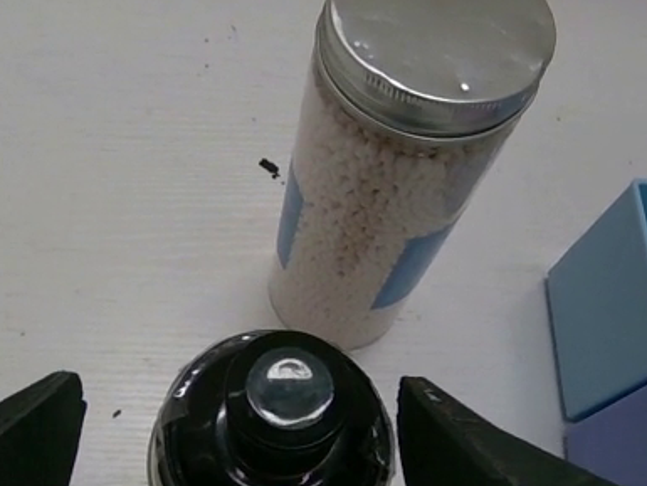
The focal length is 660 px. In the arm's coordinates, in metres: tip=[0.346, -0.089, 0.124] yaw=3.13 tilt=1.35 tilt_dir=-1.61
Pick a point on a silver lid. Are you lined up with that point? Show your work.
Silver lid: at (434, 31)
Where the gripper would land if lowered straight down: (235, 390)
Error right in the picture ≈ 0.043 m
Error up in the picture ≈ 0.080 m
Picture right, in the arm's axes = (cos(yaw), sin(yaw)) = (cos(3.13), sin(3.13)) = (-1.000, 0.012)
Picture up, in the arm's axes = (-sin(yaw), cos(yaw)) = (-0.012, -1.000)
Move = error right × picture right + error up × picture up = 0.043 × (-1.000, 0.012) + 0.080 × (-0.012, -1.000) = (-0.044, -0.079) m
New position = tip + move = (0.346, -0.089) + (-0.044, -0.079) = (0.302, -0.168) m
Length of the move = √((-0.044)² + (-0.079)²) = 0.090 m
Lined up (within 0.02 m)? 0.090 ≥ 0.02, so no
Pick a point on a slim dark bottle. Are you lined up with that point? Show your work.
Slim dark bottle: at (269, 448)
Where the gripper would land if lowered straight down: (235, 390)
Error right in the picture ≈ 0.005 m
Error up in the picture ≈ -0.018 m
Picture right, in the arm's axes = (cos(yaw), sin(yaw)) = (cos(3.13), sin(3.13)) = (-1.000, 0.012)
Picture up, in the arm's axes = (-sin(yaw), cos(yaw)) = (-0.012, -1.000)
Move = error right × picture right + error up × picture up = 0.005 × (-1.000, 0.012) + (-0.018) × (-0.012, -1.000) = (-0.005, 0.018) m
New position = tip + move = (0.346, -0.089) + (-0.005, 0.018) = (0.341, -0.071) m
Length of the move = √((-0.005)² + 0.018²) = 0.019 m
Lined up (within 0.02 m)? 0.019 < 0.02, so yes
